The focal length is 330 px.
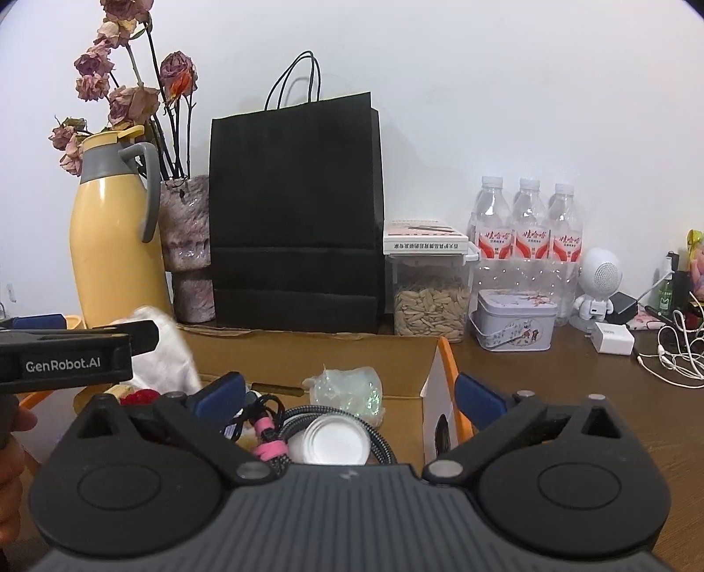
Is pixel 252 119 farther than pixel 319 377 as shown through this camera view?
Yes

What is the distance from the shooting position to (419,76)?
0.434m

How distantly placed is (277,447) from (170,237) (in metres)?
0.414

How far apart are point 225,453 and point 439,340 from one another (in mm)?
246

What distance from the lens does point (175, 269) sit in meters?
0.468

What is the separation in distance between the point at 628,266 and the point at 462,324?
1.240ft

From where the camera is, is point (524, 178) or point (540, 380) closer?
point (540, 380)

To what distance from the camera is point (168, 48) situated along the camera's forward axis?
18.51 inches

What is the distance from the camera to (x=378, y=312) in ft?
1.442

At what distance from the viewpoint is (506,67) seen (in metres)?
0.398

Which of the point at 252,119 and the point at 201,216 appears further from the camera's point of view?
the point at 201,216

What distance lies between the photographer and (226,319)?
0.495m

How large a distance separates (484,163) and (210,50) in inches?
21.80

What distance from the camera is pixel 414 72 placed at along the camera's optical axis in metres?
0.433

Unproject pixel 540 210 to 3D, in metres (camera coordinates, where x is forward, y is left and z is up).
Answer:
(0.432, -0.290, 0.128)

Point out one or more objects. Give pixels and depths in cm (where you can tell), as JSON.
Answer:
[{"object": "white bottle cap", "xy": [337, 444], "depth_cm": 19.1}, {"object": "tin", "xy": [515, 321], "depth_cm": 38.5}, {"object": "seed jar", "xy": [429, 303], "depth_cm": 41.6}, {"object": "cloth", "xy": [165, 352]}, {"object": "box", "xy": [308, 352], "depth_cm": 31.2}]

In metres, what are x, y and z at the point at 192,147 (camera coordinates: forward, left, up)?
(0.531, 0.302, 0.280)

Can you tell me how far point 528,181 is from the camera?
426mm
